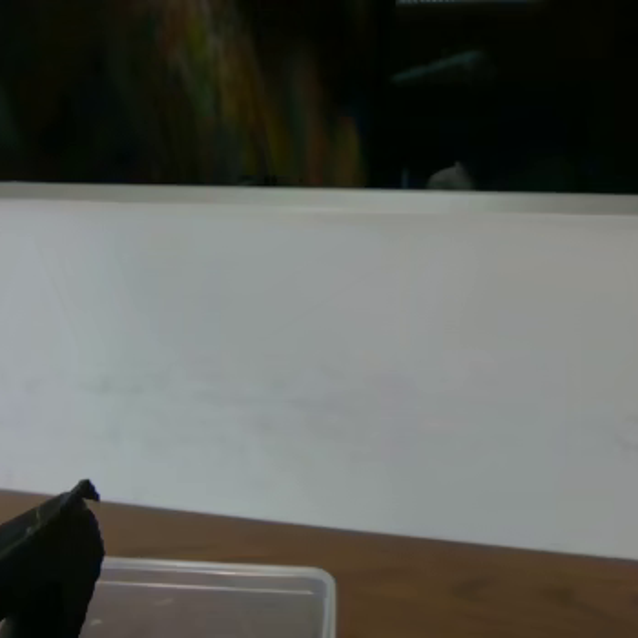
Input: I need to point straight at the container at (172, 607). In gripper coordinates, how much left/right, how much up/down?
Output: left: 14.3 cm; down: 27.7 cm
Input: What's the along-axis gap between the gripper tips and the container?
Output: about 21.8 cm
